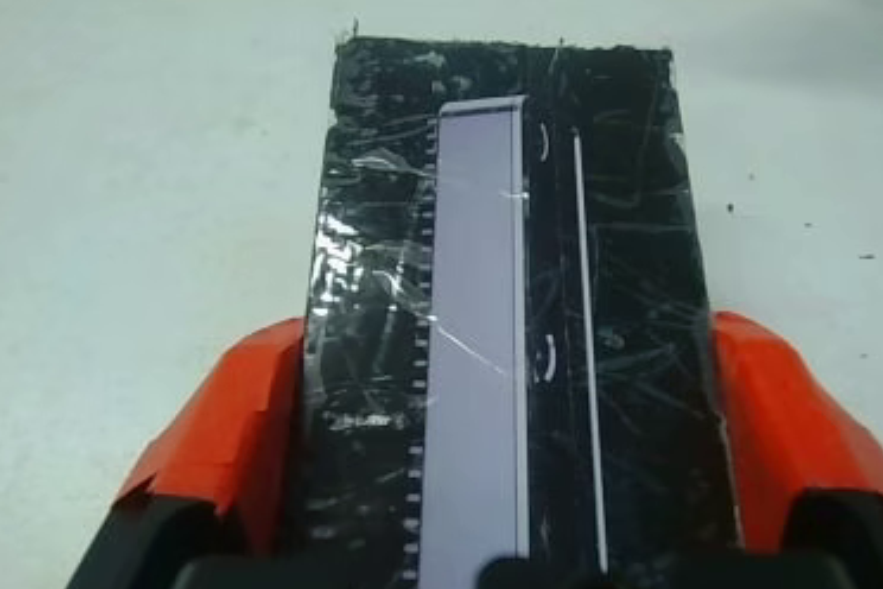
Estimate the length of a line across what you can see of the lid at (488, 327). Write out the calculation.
Physical span ~ 6.1 cm
Edge pixels: (310, 321), (709, 336)
Span in the image = sqrt((709 - 310)**2 + (336 - 321)**2) = 399 px
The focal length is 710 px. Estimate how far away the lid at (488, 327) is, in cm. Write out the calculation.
Distance = focal length * physical span / span in the image = 710 * 6.1 / 399 = 10.9 cm
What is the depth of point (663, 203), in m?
0.119
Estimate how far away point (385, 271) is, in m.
0.113
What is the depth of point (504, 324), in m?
0.109
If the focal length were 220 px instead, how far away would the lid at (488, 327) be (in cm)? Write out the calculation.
Distance = focal length * physical span / span in the image = 220 * 6.1 / 399 = 3.4 cm
